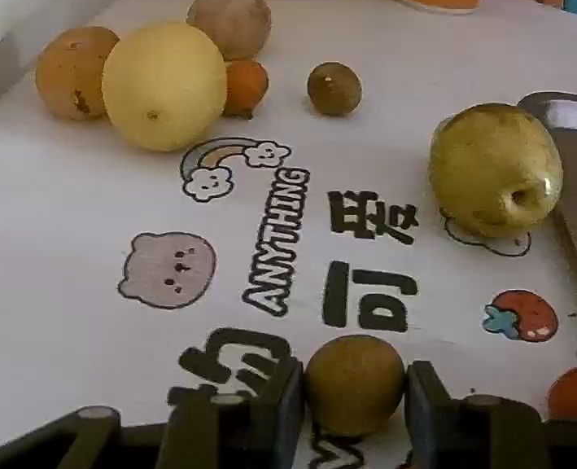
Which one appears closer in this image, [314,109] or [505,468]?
[505,468]

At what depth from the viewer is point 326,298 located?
0.668ft

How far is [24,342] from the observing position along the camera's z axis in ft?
0.57

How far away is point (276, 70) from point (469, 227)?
6.45 inches

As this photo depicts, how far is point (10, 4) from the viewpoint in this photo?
10.49 inches

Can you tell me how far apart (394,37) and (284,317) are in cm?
27.2

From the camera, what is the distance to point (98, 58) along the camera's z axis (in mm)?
259

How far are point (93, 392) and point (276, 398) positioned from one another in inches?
2.65

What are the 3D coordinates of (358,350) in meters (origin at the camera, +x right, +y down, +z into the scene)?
(0.018, 0.030, 0.154)

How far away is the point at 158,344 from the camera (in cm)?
18.1

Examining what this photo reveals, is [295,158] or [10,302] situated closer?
[10,302]

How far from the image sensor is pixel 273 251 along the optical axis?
219mm

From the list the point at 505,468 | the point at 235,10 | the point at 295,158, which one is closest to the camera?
the point at 505,468

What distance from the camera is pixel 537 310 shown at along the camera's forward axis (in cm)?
20.6

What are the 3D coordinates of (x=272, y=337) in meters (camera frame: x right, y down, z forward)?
(-0.005, 0.032, 0.188)

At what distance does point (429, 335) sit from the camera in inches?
7.63

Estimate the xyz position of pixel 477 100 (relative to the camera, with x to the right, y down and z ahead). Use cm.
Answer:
(11.0, -7.9, 33.7)

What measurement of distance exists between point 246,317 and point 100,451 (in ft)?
0.34

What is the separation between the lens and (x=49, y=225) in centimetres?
21.8

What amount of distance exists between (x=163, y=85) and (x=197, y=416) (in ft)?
0.52

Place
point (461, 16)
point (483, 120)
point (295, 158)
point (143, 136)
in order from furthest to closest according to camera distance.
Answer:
point (461, 16)
point (295, 158)
point (143, 136)
point (483, 120)

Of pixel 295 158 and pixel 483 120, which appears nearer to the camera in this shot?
pixel 483 120

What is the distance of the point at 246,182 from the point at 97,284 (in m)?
0.08
